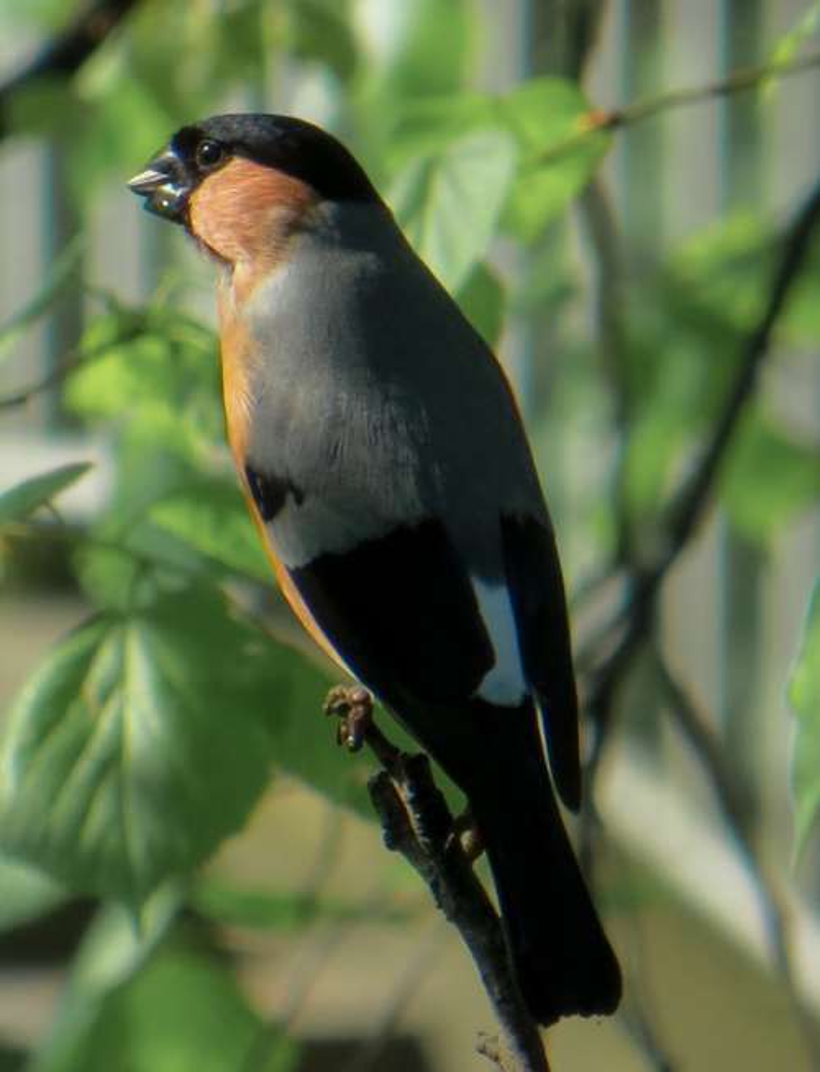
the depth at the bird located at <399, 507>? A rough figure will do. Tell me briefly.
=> Close to 53 centimetres.
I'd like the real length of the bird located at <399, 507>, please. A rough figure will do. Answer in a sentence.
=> It measures roughly 14 centimetres.
